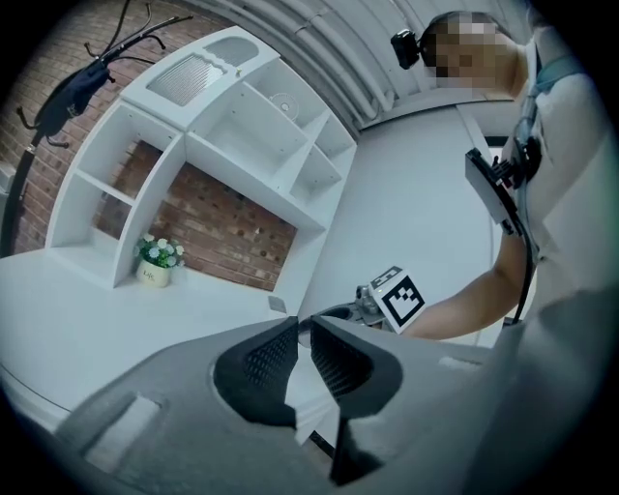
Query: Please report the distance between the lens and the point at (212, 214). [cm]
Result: 64.5 cm from the camera.
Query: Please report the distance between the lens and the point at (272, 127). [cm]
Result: 57.4 cm from the camera.
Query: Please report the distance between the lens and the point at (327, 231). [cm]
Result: 74.8 cm from the camera.
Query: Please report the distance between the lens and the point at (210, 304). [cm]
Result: 51.1 cm from the camera.
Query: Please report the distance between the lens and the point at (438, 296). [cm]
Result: 54.4 cm from the camera.
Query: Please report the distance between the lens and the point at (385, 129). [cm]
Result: 117.1 cm from the camera.
